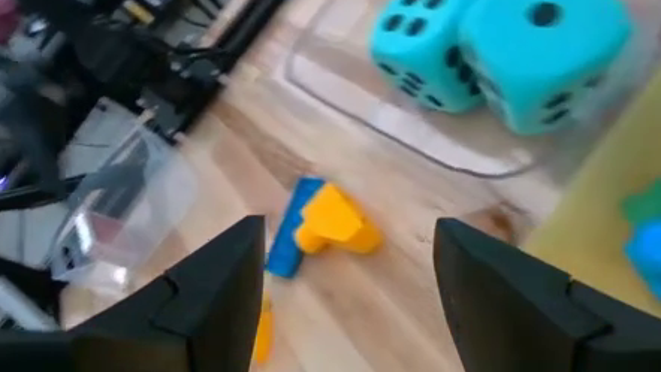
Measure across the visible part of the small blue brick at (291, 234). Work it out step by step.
Physical span ≈ 9.7 cm
Edge pixels: (278, 276), (311, 178)
Span in pixels = sqrt((311 - 278)^2 + (276 - 178)^2) = 103 px
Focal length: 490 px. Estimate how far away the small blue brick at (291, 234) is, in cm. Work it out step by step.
Distance from the camera = focal length * physical span / span in pixels = 490 * 9.7 / 103 = 46.1 cm
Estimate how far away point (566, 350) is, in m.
0.061
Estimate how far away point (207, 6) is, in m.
1.588
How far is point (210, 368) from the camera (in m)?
0.067
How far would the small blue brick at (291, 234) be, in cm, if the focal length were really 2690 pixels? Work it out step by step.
Distance from the camera = focal length * physical span / span in pixels = 2690 * 9.7 / 103 = 253.3 cm
